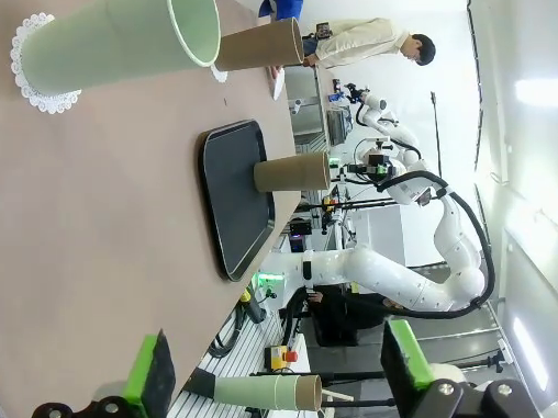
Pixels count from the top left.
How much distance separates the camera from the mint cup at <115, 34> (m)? 0.242 m
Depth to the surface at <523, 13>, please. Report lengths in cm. 251.2 cm
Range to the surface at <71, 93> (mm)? 342 mm
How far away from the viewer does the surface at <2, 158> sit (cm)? 26.1 cm
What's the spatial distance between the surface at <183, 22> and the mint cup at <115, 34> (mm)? 80 mm
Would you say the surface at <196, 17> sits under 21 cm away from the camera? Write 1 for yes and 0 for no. 0
